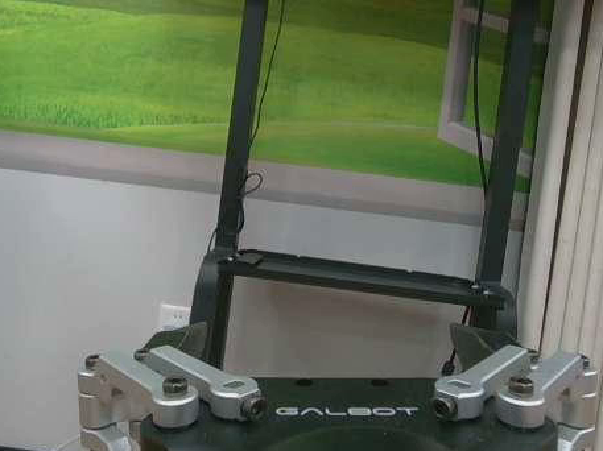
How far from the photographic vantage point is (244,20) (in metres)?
0.996

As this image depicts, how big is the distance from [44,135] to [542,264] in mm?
1082

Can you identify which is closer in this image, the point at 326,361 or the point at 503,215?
the point at 503,215

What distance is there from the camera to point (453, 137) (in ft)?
3.674

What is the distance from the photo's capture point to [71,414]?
3.735ft

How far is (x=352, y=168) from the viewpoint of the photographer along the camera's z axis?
3.701 ft

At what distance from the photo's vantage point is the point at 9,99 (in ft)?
3.717

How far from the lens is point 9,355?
46.03 inches

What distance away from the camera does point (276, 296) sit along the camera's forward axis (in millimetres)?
1149

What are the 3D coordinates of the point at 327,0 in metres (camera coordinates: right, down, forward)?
(0.057, -0.489, 1.105)

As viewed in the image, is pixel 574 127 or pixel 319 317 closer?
pixel 574 127

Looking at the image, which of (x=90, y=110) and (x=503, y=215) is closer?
(x=503, y=215)

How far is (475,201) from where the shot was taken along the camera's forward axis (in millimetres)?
1128

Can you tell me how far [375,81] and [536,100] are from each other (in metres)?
0.345

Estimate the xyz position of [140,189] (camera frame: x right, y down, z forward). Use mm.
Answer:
(-357, -81, 1140)

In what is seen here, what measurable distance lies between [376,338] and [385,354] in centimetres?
4.1

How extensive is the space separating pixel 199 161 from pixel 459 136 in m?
0.572

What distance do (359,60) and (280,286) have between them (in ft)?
1.726

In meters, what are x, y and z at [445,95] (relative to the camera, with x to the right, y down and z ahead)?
(0.313, -0.283, 1.115)

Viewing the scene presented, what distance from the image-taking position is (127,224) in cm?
114.6

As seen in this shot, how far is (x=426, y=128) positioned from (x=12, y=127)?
915 mm
